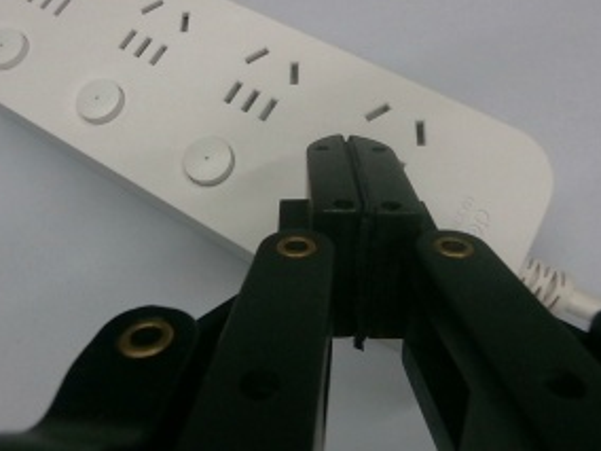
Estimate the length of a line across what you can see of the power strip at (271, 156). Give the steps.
Actual size ≈ 6.9 cm
Opposite edges: (234, 242), (322, 42)
Apparent size = √((322 − 234)² + (242 − 42)²) = 219 px
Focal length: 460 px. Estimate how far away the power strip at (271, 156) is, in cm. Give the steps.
Distance from the camera = focal length × actual size / apparent size = 460 × 6.9 / 219 = 14.5 cm
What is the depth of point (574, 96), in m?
0.166
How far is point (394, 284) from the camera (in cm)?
8.6
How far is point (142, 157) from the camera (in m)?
0.138
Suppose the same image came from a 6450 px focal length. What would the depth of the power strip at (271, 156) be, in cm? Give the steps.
Distance from the camera = focal length × actual size / apparent size = 6450 × 6.9 / 219 = 203.2 cm
